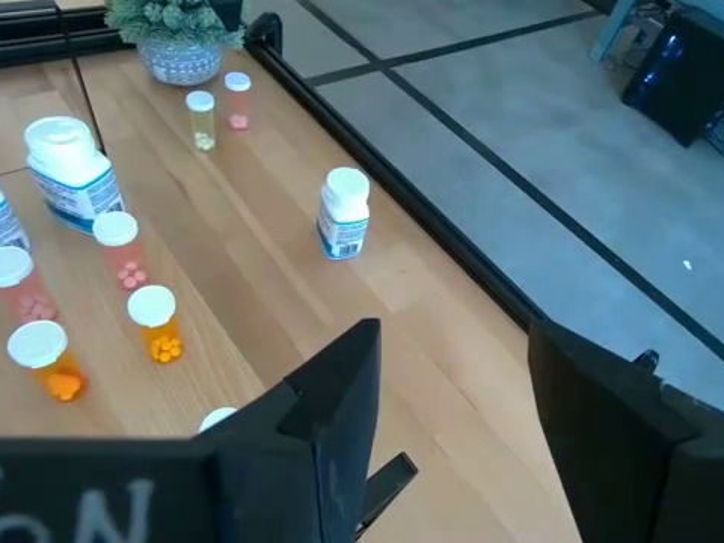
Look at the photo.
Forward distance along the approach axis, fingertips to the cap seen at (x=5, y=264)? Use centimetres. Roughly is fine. That'd be 18 centimetres.
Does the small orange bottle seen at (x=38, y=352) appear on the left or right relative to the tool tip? Looks like left.
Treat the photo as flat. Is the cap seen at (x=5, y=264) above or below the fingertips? The cap seen at (x=5, y=264) appears above the fingertips in the photo.
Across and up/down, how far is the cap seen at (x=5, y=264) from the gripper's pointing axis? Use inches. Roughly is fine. The gripper should go 10 inches left and 2 inches down.
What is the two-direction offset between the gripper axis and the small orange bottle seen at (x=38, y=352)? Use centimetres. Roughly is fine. You'd move 22 centimetres left and 8 centimetres down.
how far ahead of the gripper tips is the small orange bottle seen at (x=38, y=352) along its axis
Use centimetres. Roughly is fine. Roughly 14 centimetres ahead of the tips.
